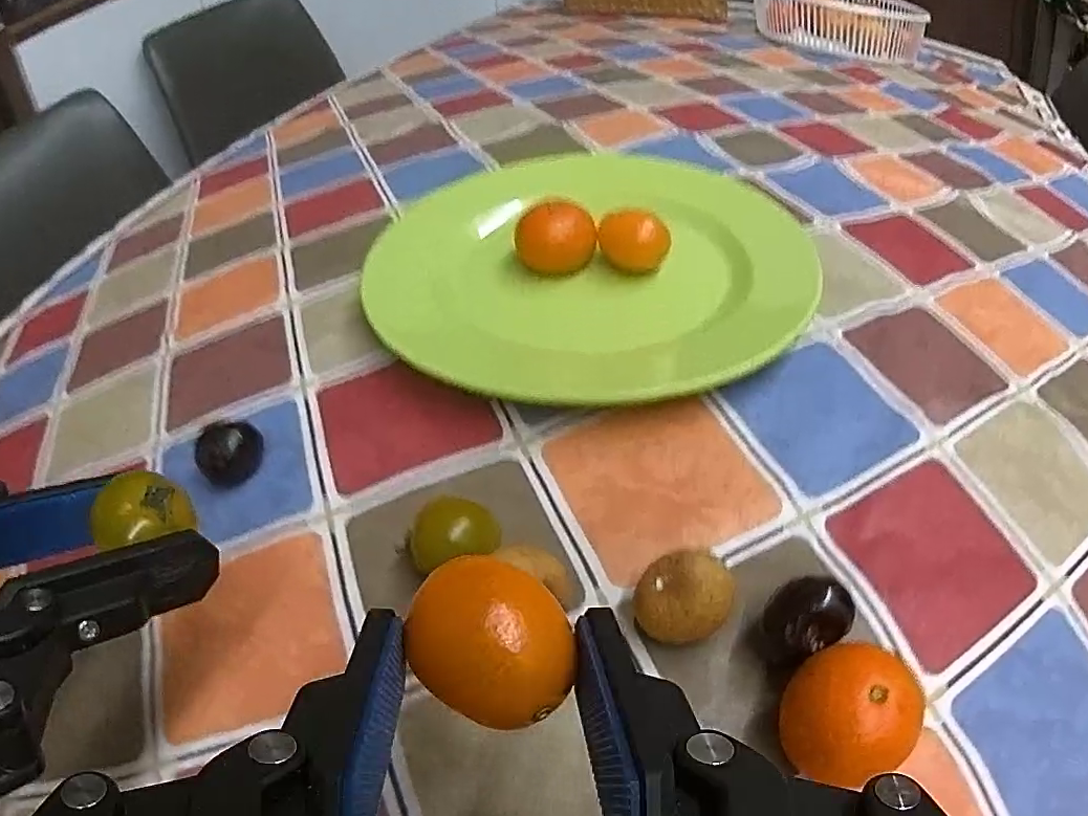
Input: If you widened the canvas to add room next to the dark fruit at pixel (x=231, y=446) on the side away from the orange at pixel (x=487, y=636), which edge would you extend, left or right?
a: left
b: right
Output: a
Input: If you extend the line from the brown round fruit at pixel (x=686, y=593) through the orange at pixel (x=487, y=636) beyond the orange at pixel (x=487, y=636), does it keep heading right or left horizontally?
a: right
b: left
Output: b
Input: If image x increased to the left instead, would the x of the dark fruit at pixel (x=231, y=446) minus the x of the brown round fruit at pixel (x=686, y=593) be positive or negative?
a: negative
b: positive
Output: b
Input: Cutting a taut straight cable from the camera to each object, which object, the brown round fruit at pixel (x=686, y=593) or the orange at pixel (x=487, y=636), gets the longer cable?
a: the orange
b: the brown round fruit
Output: b
